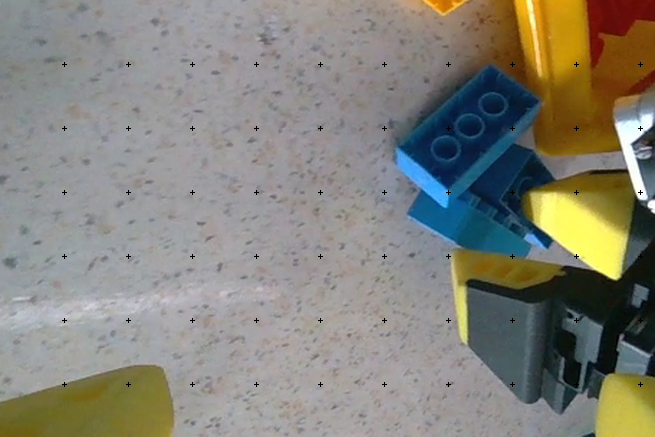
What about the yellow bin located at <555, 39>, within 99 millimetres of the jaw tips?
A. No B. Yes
A. No
